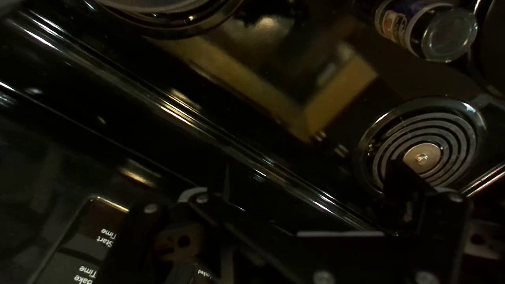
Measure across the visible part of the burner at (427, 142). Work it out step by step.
Physical span ≈ 17.6 cm
Endpoints: (358, 150), (482, 137)
Span in pixels = √((482 − 358)² + (150 − 137)²) = 125 px
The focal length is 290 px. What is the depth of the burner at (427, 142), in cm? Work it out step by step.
Distance = focal length × physical span ÷ span in pixels = 290 × 17.6 ÷ 125 = 40.8 cm
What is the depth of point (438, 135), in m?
0.40
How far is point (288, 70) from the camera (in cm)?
36.5
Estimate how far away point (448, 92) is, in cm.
38.0
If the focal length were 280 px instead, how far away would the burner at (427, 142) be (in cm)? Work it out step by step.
Distance = focal length × physical span ÷ span in pixels = 280 × 17.6 ÷ 125 = 39.4 cm
